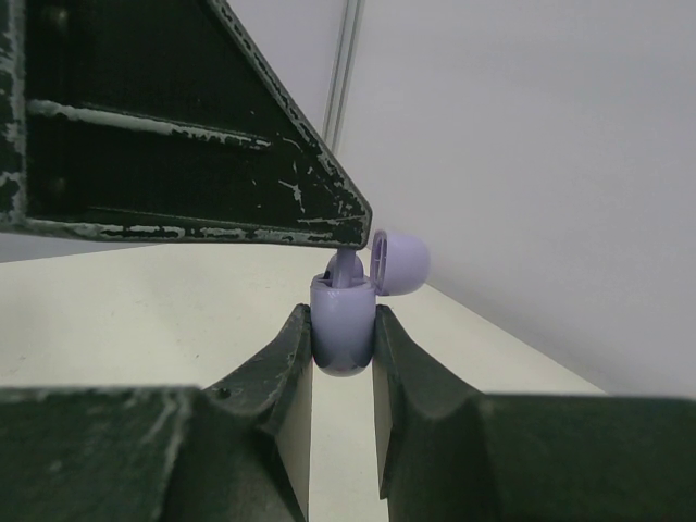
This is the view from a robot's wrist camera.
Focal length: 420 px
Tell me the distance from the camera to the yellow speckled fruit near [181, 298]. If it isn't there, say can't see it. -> can't see it
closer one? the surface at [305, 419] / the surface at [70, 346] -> The surface at [305, 419] is closer to the camera.
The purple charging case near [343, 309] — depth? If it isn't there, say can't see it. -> Close to 0.120m.
